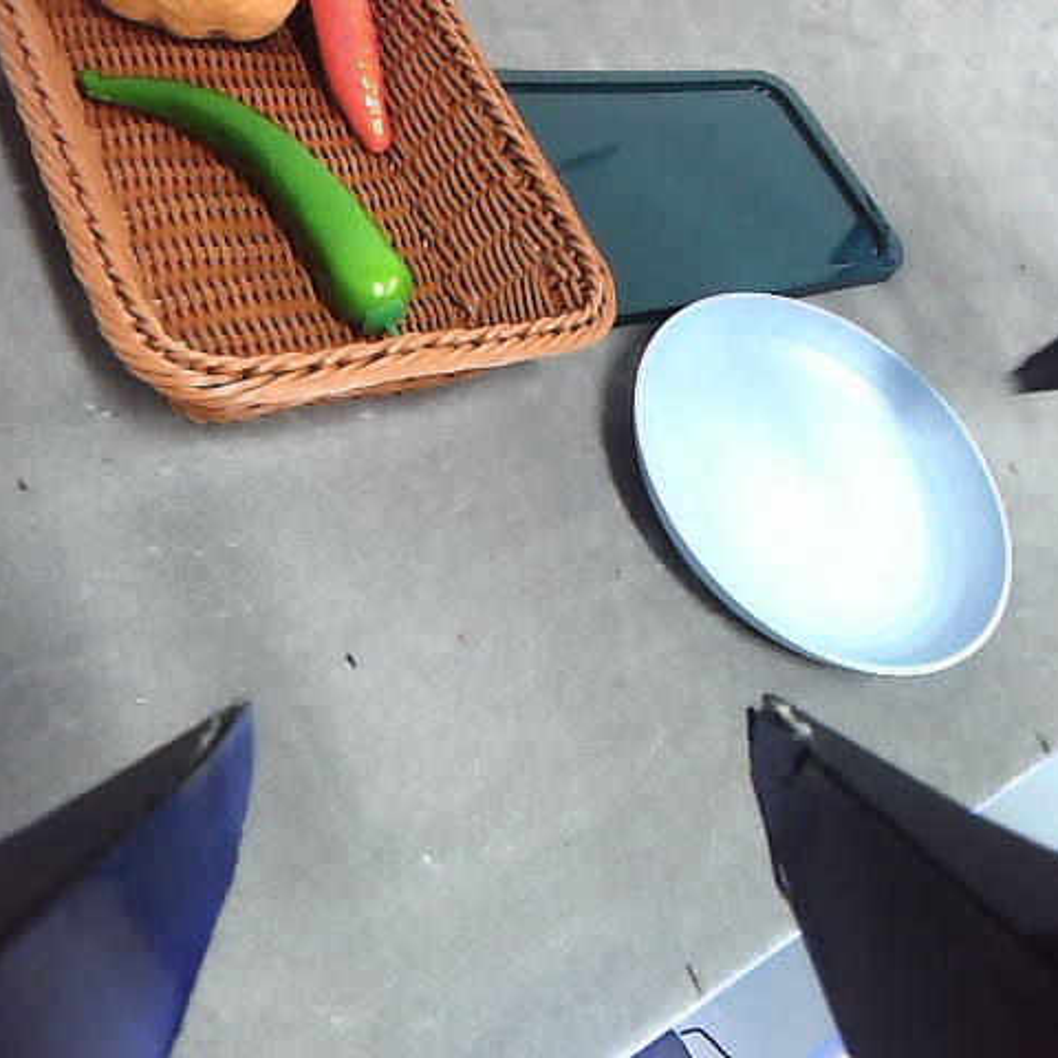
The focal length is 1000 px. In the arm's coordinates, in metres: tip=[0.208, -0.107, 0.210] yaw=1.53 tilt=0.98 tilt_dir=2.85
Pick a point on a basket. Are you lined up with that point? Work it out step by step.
Basket: at (208, 307)
Going straight down, the gripper lands at: (273, 985)
Offset right in the picture ≈ -0.056 m
Offset up in the picture ≈ 0.232 m
Picture right, in the arm's axes = (cos(yaw), sin(yaw)) = (cos(1.53), sin(1.53)) = (0.041, 0.999)
Picture up, in the arm's axes = (-sin(yaw), cos(yaw)) = (-0.999, 0.041)
Move = offset right × picture right + offset up × picture up = -0.056 × (0.041, 0.999) + 0.232 × (-0.999, 0.041) = (-0.234, -0.046) m
Target = tip + move = (0.208, -0.107) + (-0.234, -0.046) = (-0.026, -0.153) m
Distance to move = √((-0.234)² + (-0.046)²) = 0.238 m
Lined up (within 0.02 m)? 0.238 ≥ 0.02, so no
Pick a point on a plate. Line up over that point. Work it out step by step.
Plate: at (821, 486)
Going straight down, the gripper lands at: (273, 985)
Offset right in the picture ≈ 0.234 m
Offset up in the picture ≈ 0.231 m
Picture right, in the arm's axes = (cos(yaw), sin(yaw)) = (cos(1.53), sin(1.53)) = (0.041, 0.999)
Picture up, in the arm's axes = (-sin(yaw), cos(yaw)) = (-0.999, 0.041)
Move = offset right × picture right + offset up × picture up = 0.234 × (0.041, 0.999) + 0.231 × (-0.999, 0.041) = (-0.221, 0.243) m
Target = tip + move = (0.208, -0.107) + (-0.221, 0.243) = (-0.013, 0.136) m
Distance to move = √((-0.221)² + 0.243²) = 0.328 m
Lined up to begin with (within 0.02 m)? 0.328 ≥ 0.02, so no
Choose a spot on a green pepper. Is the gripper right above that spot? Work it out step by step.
Green pepper: at (360, 274)
Going straight down, the gripper lands at: (273, 985)
Offset right in the picture ≈ -0.004 m
Offset up in the picture ≈ 0.238 m
Picture right, in the arm's axes = (cos(yaw), sin(yaw)) = (cos(1.53), sin(1.53)) = (0.041, 0.999)
Picture up, in the arm's axes = (-sin(yaw), cos(yaw)) = (-0.999, 0.041)
Move = offset right × picture right + offset up × picture up = -0.004 × (0.041, 0.999) + 0.238 × (-0.999, 0.041) = (-0.238, 0.006) m
Target = tip + move = (0.208, -0.107) + (-0.238, 0.006) = (-0.030, -0.101) m
Distance to move = √((-0.238)² + 0.006²) = 0.238 m
Lined up (within 0.02 m)? 0.238 ≥ 0.02, so no
